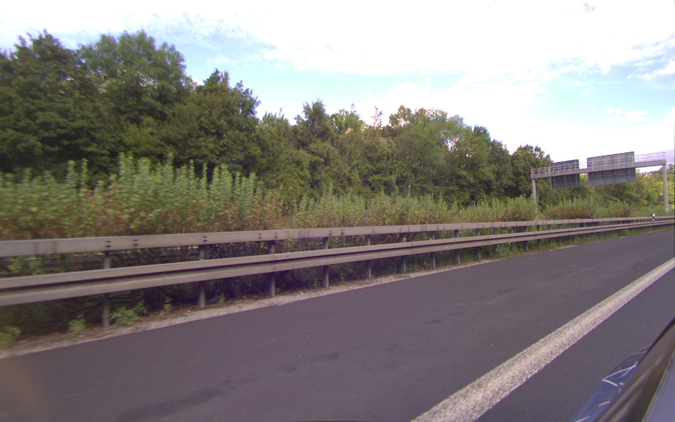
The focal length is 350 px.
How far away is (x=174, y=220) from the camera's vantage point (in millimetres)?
5523

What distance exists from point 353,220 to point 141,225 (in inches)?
192

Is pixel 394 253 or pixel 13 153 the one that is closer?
pixel 394 253

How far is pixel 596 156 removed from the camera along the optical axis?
5087cm

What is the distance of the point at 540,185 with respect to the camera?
60.8 m

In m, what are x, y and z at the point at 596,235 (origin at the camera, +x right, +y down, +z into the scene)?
(15.09, 1.55, 20.00)

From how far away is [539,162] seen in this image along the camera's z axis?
62101 mm

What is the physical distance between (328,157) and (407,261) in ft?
88.6

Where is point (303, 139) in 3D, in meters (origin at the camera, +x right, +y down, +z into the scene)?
(-2.99, -6.56, 35.12)

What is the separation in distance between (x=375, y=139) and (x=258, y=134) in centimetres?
1497

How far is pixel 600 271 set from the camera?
27.7 ft

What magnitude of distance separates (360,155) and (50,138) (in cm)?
2729

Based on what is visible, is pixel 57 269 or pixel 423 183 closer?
pixel 57 269

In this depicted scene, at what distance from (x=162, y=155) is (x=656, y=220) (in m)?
40.1

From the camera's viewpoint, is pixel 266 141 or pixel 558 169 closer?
pixel 266 141

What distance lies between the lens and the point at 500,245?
1221cm

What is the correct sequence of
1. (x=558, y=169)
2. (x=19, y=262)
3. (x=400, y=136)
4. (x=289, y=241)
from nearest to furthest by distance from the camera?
(x=19, y=262) < (x=289, y=241) < (x=400, y=136) < (x=558, y=169)

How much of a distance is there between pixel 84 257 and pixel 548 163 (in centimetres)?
7333

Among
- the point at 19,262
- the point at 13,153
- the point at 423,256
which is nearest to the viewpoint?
the point at 19,262

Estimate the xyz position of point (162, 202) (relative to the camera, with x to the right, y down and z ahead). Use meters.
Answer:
(-2.61, -0.07, 5.34)

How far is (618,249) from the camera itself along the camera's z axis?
525 inches

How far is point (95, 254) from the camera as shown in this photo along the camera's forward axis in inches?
201

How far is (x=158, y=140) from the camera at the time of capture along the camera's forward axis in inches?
952
